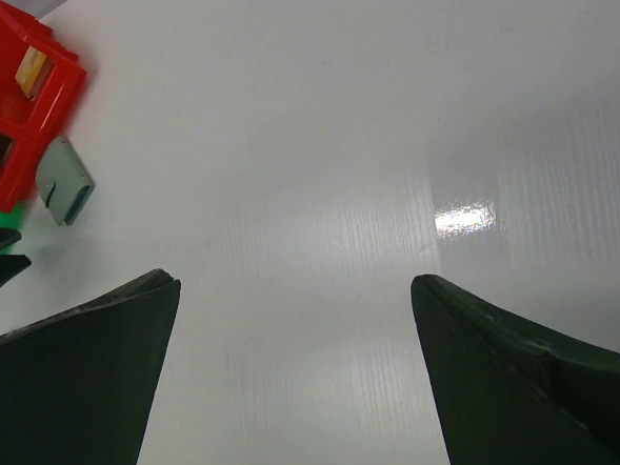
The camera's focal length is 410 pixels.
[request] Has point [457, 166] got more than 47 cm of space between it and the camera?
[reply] No.
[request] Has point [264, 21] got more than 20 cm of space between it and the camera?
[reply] Yes.
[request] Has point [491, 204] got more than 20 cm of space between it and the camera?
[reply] Yes.
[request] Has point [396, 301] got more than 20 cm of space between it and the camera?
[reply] Yes.
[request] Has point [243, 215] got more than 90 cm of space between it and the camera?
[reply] No.
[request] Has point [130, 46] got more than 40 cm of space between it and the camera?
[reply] Yes.
